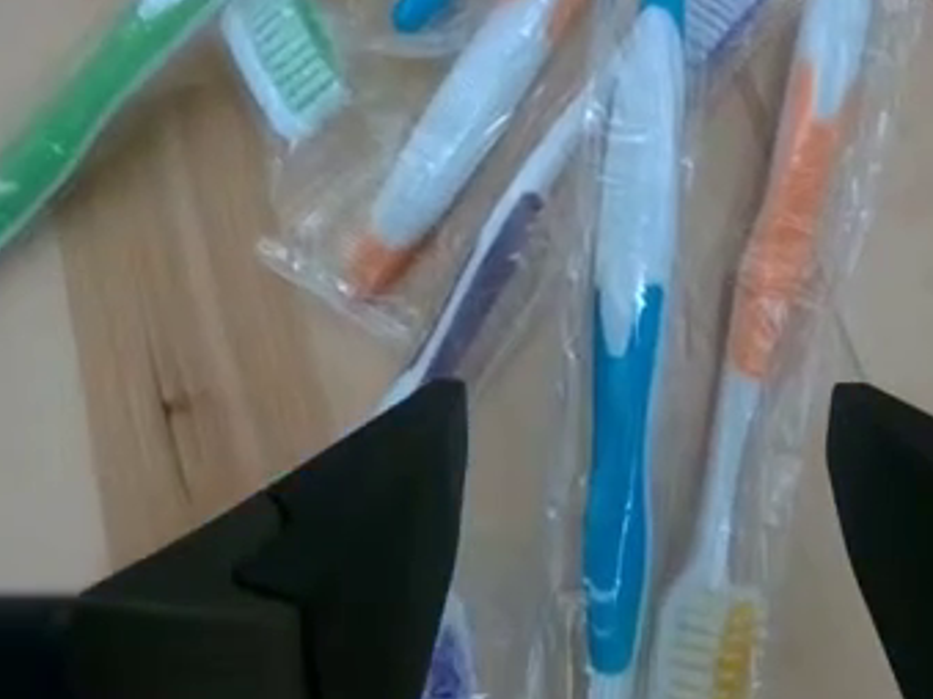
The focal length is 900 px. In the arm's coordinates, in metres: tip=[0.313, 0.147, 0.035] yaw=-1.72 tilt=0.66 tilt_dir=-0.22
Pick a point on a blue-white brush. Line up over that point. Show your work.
Blue-white brush: pixel (620, 317)
Going straight down, the gripper lands at: (618, 446)
Offset right in the picture ≈ 0.001 m
Offset up in the picture ≈ 0.020 m
Picture right, in the arm's axes = (cos(yaw), sin(yaw)) = (cos(-1.72), sin(-1.72)) = (-0.149, -0.989)
Picture up, in the arm's axes = (-sin(yaw), cos(yaw)) = (0.989, -0.149)
Move = offset right × picture right + offset up × picture up = 0.001 × (-0.149, -0.989) + 0.020 × (0.989, -0.149) = (0.020, -0.004) m
New position = tip + move = (0.313, 0.147) + (0.020, -0.004) = (0.333, 0.143) m
Length of the move = √(0.020² + (-0.004)²) = 0.02040 m
Lined up before the move (within 0.02 m)? 0.02040 ≥ 0.02, so no
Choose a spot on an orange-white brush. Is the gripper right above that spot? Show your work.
Orange-white brush: pixel (788, 290)
Going straight down, the gripper lands at: (618, 446)
Offset right in the picture ≈ 0.033 m
Offset up in the picture ≈ 0.029 m
Picture right, in the arm's axes = (cos(yaw), sin(yaw)) = (cos(-1.72), sin(-1.72)) = (-0.149, -0.989)
Picture up, in the arm's axes = (-sin(yaw), cos(yaw)) = (0.989, -0.149)
Move = offset right × picture right + offset up × picture up = 0.033 × (-0.149, -0.989) + 0.029 × (0.989, -0.149) = (0.024, -0.037) m
New position = tip + move = (0.313, 0.147) + (0.024, -0.037) = (0.337, 0.110) m
Length of the move = √(0.024² + (-0.037)²) = 0.044 m
Lined up (within 0.02 m)? 0.044 ≥ 0.02, so no
